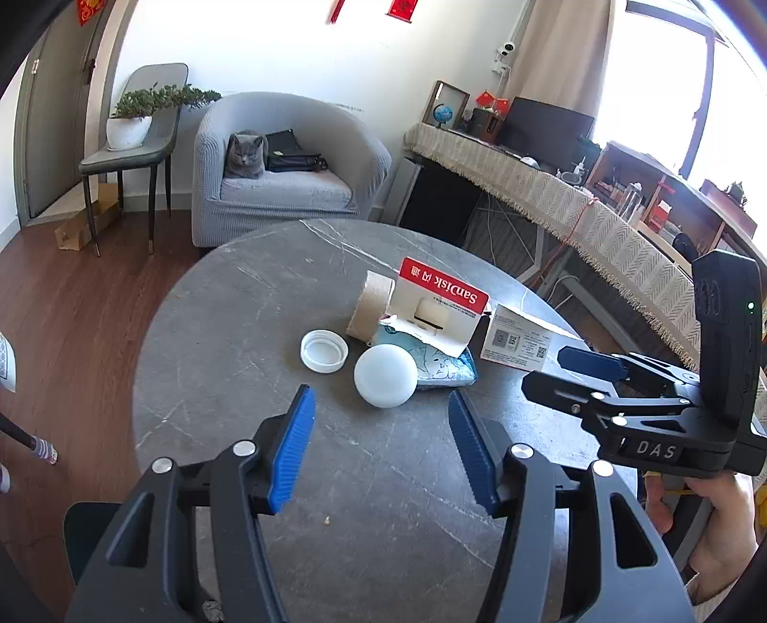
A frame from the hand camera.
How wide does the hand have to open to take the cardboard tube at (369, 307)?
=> I'd put it at 1.9 cm.
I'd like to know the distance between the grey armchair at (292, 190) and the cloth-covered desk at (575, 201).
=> approx 93.4 cm
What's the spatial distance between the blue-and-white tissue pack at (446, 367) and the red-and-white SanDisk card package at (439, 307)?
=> roughly 5.3 cm
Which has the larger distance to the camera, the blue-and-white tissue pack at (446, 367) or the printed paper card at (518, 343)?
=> The printed paper card, it's more distant.
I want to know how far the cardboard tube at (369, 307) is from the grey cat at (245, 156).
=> It comes to 86.5 cm.
